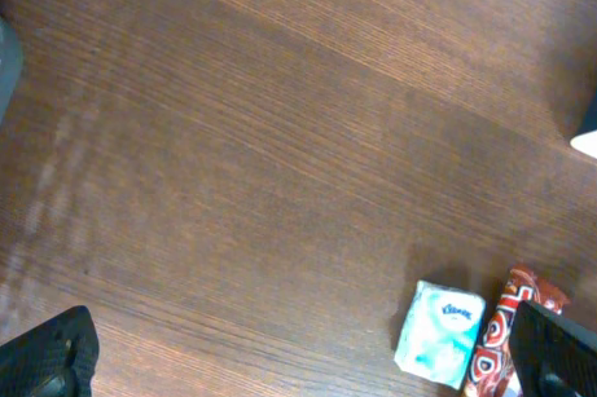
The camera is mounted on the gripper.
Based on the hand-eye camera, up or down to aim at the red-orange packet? down
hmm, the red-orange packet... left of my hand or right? right
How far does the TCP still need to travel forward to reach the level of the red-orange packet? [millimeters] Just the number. 164
